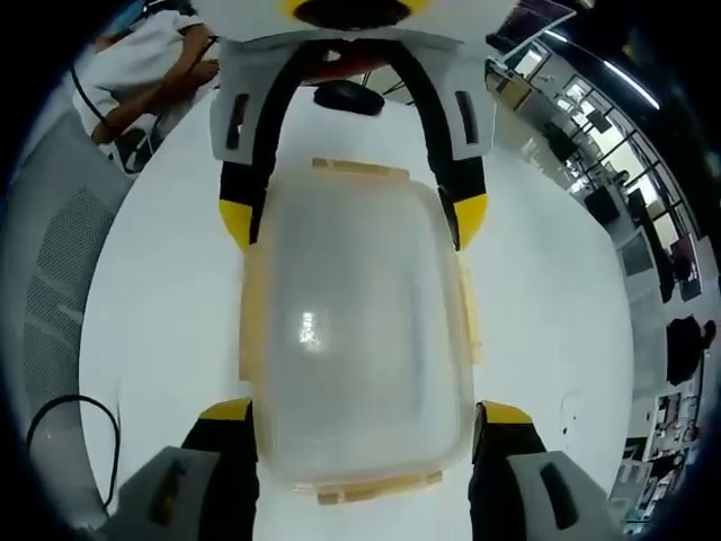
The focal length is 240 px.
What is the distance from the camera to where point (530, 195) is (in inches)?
12.40

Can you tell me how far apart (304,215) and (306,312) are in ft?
0.234

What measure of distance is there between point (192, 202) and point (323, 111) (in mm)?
210

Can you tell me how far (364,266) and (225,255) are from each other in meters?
0.113

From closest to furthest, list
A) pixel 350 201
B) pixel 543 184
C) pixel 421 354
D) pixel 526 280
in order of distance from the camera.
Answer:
pixel 421 354 < pixel 350 201 < pixel 526 280 < pixel 543 184

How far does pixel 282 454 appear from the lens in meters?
0.114

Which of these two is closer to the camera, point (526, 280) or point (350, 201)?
point (350, 201)

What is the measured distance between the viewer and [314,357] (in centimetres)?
14.1

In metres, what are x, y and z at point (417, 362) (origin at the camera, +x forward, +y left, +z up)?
(0.151, -0.037, -0.050)

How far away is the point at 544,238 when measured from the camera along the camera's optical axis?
28.6 cm

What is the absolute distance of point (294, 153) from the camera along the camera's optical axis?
217 millimetres

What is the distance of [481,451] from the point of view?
66 millimetres

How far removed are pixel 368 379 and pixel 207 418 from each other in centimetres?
9.8

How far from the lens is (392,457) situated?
0.123 m

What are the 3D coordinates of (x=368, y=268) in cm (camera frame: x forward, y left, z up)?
(16.4, -0.4, 1.4)

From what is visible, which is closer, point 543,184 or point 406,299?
point 406,299

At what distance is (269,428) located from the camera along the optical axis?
11.8 centimetres
